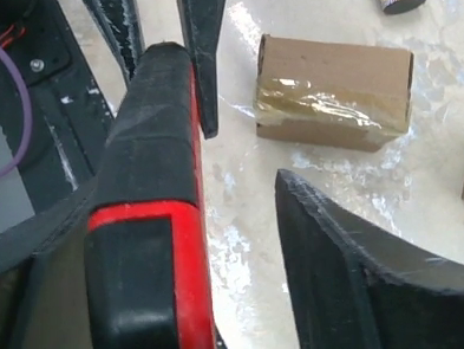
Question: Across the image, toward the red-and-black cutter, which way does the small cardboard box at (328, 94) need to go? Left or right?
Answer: left

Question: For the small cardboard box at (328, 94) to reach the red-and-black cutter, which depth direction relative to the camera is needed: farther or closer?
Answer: closer

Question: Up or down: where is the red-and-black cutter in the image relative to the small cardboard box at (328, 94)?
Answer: down

